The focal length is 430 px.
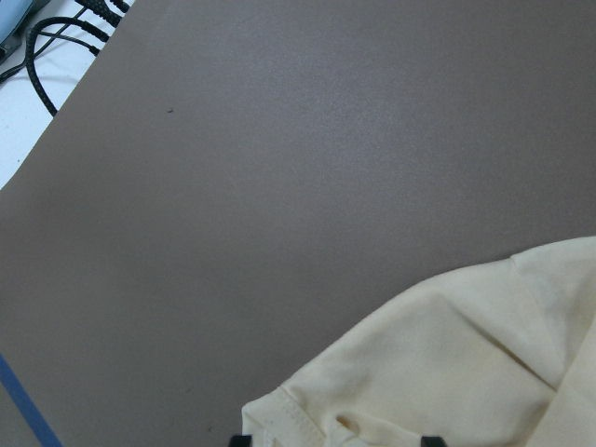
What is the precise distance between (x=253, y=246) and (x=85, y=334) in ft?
0.373

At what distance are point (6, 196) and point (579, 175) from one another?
331 mm

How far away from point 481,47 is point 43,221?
0.889ft

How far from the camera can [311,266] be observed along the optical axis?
0.208 metres

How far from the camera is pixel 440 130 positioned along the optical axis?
0.201 m

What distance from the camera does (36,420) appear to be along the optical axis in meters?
0.243

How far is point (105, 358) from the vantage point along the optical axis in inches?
9.32

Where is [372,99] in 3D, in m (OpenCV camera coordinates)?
(0.036, -0.062, 0.216)

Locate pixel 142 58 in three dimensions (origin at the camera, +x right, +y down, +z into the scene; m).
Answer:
(-0.099, -0.104, 0.274)

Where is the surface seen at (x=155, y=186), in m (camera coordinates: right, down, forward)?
(-0.084, -0.021, 0.250)

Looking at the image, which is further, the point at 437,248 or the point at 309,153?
the point at 309,153

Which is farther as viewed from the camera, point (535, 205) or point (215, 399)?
point (215, 399)

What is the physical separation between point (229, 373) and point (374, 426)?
0.073 metres

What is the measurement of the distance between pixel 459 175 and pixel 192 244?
140 millimetres

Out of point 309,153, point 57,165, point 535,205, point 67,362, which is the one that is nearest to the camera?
point 535,205

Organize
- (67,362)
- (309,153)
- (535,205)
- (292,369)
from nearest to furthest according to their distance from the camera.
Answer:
(535,205) < (292,369) < (309,153) < (67,362)

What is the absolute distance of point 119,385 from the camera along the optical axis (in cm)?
23.0

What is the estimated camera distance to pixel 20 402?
250mm

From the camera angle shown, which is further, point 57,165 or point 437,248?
point 57,165

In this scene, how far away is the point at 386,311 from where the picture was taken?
18.8cm

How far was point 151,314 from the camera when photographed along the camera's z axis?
0.233 meters

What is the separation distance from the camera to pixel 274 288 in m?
0.212

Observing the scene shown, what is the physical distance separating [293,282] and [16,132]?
0.414m
